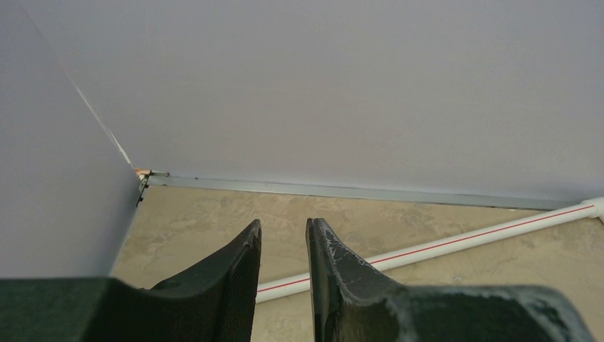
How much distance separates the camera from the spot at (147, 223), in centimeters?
Approx. 53.4 centimeters.

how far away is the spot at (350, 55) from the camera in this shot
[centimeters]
Approx. 36.4 centimeters.

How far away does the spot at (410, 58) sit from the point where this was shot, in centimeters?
Approx. 36.4 centimeters.

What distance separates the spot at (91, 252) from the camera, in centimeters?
Approx. 47.6 centimeters.

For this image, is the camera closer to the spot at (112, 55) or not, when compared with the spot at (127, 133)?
Yes.

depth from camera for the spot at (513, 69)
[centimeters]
Approx. 36.9 centimeters.

